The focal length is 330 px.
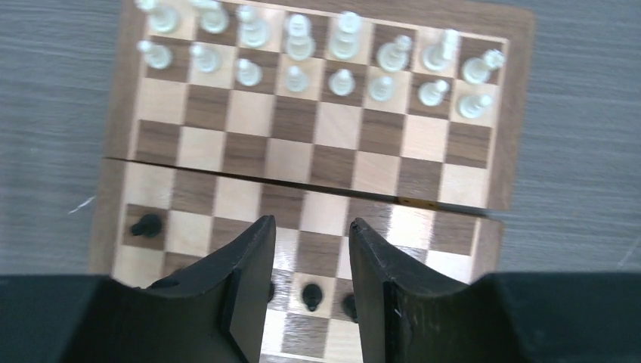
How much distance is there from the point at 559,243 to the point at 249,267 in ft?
0.885

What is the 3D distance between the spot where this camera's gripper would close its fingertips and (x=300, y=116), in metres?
0.101

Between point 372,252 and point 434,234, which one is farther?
point 434,234

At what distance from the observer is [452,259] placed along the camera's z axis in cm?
23.0

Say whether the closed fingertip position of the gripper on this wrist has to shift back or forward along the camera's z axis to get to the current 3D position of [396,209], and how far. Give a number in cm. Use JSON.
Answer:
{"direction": "forward", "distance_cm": 7.9}

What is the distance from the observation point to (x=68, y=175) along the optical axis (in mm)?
252

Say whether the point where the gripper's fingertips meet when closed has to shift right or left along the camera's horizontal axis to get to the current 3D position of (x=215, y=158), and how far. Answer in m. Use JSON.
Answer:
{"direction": "left", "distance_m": 0.067}

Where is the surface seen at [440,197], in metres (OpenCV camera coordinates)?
(0.086, 0.008, 0.228)

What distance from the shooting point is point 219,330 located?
0.211ft

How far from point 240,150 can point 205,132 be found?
0.089 feet

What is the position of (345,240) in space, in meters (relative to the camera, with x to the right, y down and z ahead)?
(0.020, 0.039, 0.229)

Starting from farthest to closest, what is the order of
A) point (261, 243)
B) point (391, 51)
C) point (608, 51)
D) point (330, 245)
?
point (608, 51), point (330, 245), point (391, 51), point (261, 243)

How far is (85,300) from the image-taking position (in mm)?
32

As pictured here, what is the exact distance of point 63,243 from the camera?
25.4 cm

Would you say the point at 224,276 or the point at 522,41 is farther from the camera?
the point at 522,41

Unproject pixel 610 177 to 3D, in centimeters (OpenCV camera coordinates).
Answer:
(23.2, -0.6, 25.5)

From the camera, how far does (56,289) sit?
0.108ft

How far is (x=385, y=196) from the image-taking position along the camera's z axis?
0.234m

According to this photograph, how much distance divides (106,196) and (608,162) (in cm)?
37.9

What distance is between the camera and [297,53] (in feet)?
0.708

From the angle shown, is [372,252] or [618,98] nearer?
[372,252]

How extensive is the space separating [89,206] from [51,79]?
0.102 m

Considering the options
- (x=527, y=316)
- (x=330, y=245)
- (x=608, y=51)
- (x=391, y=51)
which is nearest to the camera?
(x=527, y=316)

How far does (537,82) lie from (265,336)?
282 mm

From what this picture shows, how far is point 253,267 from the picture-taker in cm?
9.7

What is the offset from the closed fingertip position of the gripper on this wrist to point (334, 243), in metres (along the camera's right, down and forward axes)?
(0.016, 0.022, 0.080)

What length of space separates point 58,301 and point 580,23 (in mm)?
347
